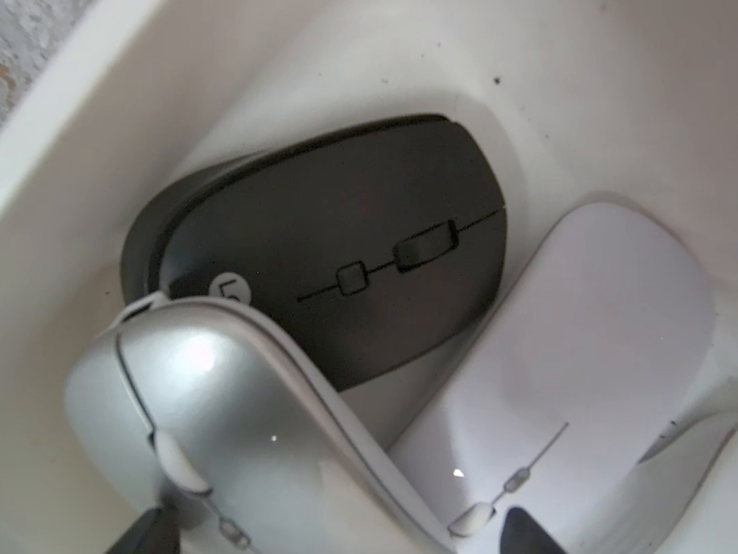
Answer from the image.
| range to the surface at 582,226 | 13 centimetres. |
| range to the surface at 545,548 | 8 centimetres. |
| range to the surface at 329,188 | 10 centimetres. |
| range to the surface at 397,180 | 11 centimetres. |
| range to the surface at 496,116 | 13 centimetres. |
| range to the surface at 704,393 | 16 centimetres. |
